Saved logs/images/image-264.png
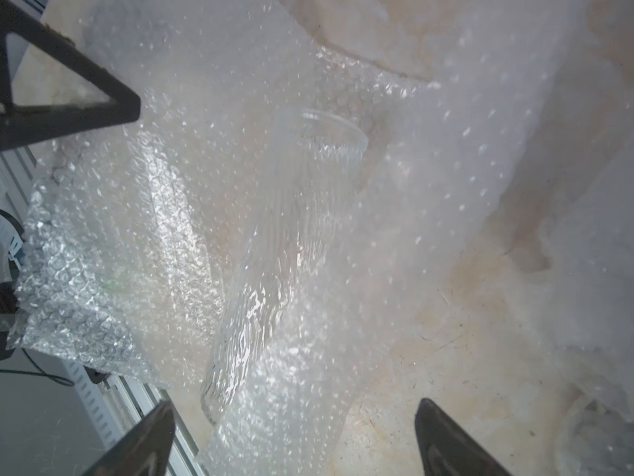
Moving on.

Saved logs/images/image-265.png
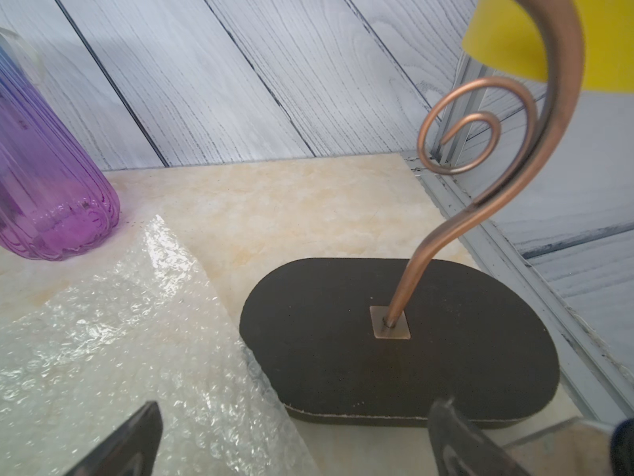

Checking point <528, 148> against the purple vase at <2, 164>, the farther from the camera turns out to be the purple vase at <2, 164>.
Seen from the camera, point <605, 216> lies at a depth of 261 millimetres.
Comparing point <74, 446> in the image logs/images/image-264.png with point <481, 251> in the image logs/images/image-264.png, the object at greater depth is point <74, 446> in the image logs/images/image-264.png.
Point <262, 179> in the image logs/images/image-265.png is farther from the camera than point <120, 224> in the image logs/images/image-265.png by 67 millimetres.
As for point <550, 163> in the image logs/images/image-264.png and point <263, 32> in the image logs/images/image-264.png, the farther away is point <263, 32> in the image logs/images/image-264.png.
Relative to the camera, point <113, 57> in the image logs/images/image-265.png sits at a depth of 315 millimetres.
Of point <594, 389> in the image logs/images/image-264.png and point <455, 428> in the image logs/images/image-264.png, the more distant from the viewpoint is point <594, 389> in the image logs/images/image-264.png.
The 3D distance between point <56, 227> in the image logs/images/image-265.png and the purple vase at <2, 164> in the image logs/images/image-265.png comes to 57 millimetres.
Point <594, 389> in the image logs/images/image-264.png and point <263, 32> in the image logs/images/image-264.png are 346 millimetres apart.
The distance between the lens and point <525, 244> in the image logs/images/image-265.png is 319 millimetres.
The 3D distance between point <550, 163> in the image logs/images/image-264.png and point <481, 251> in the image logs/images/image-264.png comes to 65 millimetres.
